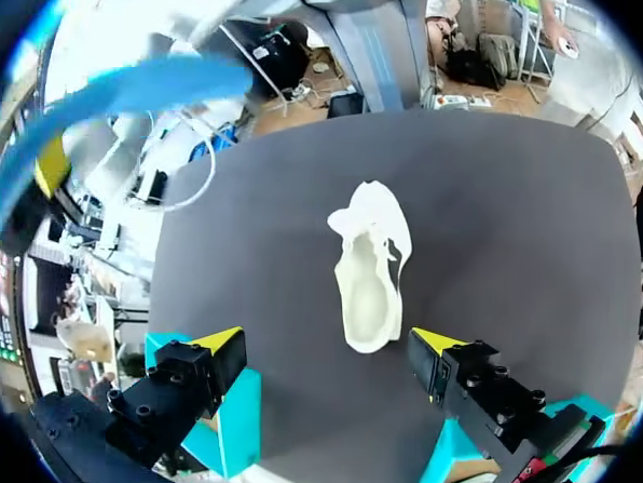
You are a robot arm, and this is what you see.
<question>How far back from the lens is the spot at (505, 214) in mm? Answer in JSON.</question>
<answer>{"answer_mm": 323}</answer>
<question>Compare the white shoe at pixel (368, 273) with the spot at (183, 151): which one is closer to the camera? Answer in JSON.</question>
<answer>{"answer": "white shoe at pixel (368, 273)"}</answer>
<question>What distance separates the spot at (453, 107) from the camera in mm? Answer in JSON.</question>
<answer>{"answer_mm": 798}</answer>
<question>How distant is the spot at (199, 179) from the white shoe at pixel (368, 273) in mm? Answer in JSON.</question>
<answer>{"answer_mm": 720}</answer>
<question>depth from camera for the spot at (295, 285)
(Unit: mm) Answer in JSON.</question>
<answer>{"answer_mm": 472}</answer>
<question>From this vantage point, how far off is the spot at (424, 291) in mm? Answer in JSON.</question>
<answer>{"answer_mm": 363}</answer>
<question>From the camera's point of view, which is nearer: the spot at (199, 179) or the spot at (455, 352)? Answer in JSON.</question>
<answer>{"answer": "spot at (455, 352)"}</answer>
